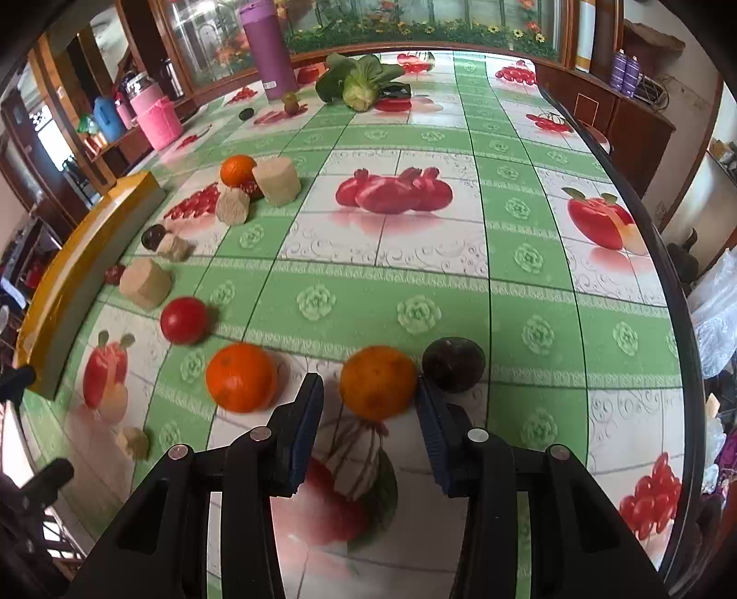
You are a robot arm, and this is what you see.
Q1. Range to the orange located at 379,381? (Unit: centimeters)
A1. 10.3 cm from the camera.

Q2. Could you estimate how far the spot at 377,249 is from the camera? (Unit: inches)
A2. It's about 6.7 in away.

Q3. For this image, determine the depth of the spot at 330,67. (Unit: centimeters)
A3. That's 27.5 cm.

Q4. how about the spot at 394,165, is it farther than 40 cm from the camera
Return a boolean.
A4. false

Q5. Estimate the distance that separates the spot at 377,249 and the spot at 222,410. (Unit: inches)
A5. About 5.1 in, straight-line.

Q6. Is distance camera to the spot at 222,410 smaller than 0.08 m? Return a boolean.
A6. false

